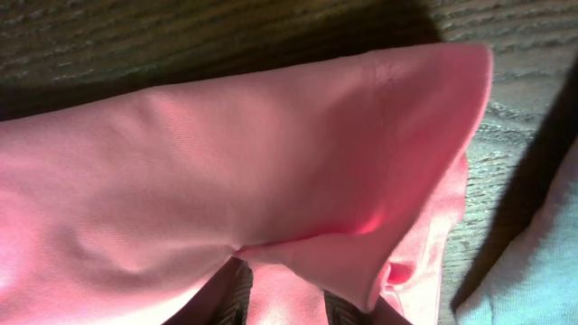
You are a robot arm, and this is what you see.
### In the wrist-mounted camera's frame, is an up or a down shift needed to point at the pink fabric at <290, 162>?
up

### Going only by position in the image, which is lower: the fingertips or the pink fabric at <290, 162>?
the fingertips

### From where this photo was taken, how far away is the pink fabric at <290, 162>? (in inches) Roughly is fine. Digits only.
3

